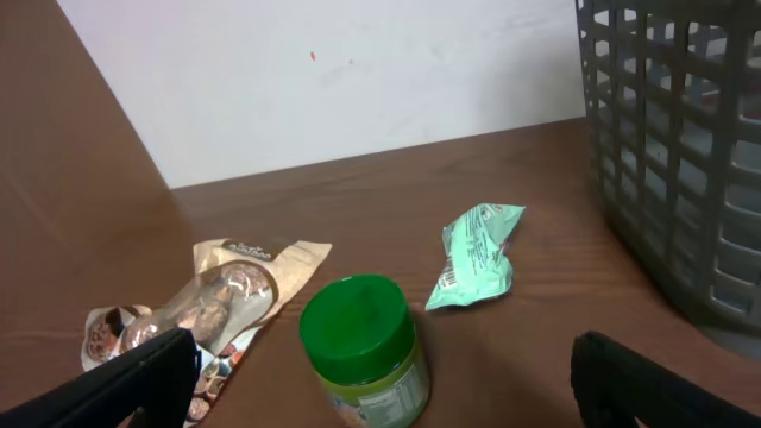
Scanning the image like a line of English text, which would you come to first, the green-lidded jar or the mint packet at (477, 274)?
The green-lidded jar
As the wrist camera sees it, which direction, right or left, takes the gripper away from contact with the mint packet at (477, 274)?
Left
